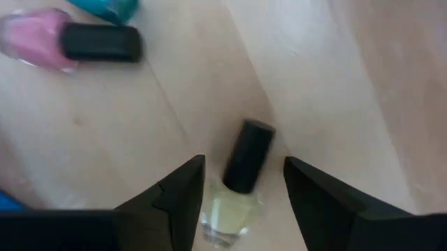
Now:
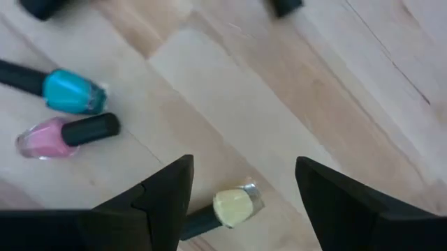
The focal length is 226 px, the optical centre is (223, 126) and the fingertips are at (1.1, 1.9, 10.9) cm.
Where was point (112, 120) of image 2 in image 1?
[134, 40]
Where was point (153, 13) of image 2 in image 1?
out of view
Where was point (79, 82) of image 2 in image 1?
out of view
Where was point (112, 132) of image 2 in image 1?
[128, 56]
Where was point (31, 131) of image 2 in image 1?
[15, 16]
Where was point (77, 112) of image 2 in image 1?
[93, 13]
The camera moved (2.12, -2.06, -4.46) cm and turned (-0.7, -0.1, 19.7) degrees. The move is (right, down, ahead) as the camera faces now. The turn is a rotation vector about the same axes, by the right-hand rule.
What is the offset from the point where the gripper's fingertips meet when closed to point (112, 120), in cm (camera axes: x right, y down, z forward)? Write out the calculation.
Same point in image 1: (134, 40)
Lens distortion: small
With the camera's turn undone = (134, 40) rotated by (0.7, 0.1, -19.7) degrees = (110, 72)
Disparity in y = 72 - 120 = -48 px
Pixels from centre = 72 - 126 = -54 px
Depth = (focal length × move down - pixels from centre × move ahead) / disparity = (226 × (-2.06) - (-54) × (-4.46)) / (-48) = (-465.56 - 240.84) / (-48) = -706.4 / (-48) = 14.7 cm
Right of the camera = (x - centre x) × depth / focal length = (112 - 223) × 14.7 / 226 = -7.2 cm
Down from the camera = (y - centre y) × depth / focal length = (120 - 126) × 14.7 / 226 = -0.4 cm
Offset = (right, down, depth) - fingertips = (-7.2, -0.4, 14.7) - (1.1, 1.9, 10.9) = (-8.3, -2.3, 3.8) cm
Would closing now pinch that exact spot? no
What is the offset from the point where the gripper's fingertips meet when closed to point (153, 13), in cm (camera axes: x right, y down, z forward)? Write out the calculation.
Same point in image 1: out of view, so can't triangulate
Estimated depth ≈ 13.5 cm
Right of the camera = (x - centre x) × depth / focal length = (153 - 223) × 13.5 / 226 = -4.2 cm
Down from the camera = (y - centre y) × depth / focal length = (13 - 126) × 13.5 / 226 = -6.8 cm
Offset = (right, down, depth) - fingertips = (-4.2, -6.8, 13.5) - (1.1, 1.9, 10.9) = (-5.3, -8.7, 2.6) cm
Would closing now pinch that exact spot? no
